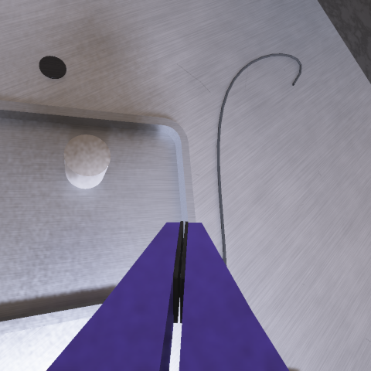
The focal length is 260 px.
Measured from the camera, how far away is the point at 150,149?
0.254 meters

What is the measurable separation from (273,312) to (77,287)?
0.634ft

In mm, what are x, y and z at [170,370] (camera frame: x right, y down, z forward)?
(-12, 154, 221)

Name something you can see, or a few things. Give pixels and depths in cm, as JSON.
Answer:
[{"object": "tray", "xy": [44, 221], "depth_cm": 20.7}, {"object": "cylinder", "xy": [86, 161], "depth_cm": 18.7}, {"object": "coin", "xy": [52, 67], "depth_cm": 23.7}]

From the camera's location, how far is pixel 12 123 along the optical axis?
0.214 m

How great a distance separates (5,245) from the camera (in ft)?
0.638

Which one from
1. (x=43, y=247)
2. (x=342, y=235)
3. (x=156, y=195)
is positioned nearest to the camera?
(x=43, y=247)

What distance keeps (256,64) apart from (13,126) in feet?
0.927

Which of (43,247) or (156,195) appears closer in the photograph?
(43,247)

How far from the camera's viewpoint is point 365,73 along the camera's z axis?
1.774m

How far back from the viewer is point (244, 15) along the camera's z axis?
0.352 m

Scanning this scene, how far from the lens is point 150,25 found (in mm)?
289

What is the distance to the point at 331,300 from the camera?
0.303 metres

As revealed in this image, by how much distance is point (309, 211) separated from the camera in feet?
1.050

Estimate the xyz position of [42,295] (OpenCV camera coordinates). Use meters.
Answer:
(-0.105, 0.081, 0.196)

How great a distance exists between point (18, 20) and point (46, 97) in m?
0.074

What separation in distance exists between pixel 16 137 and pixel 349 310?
389 mm

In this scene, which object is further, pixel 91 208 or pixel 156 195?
pixel 156 195
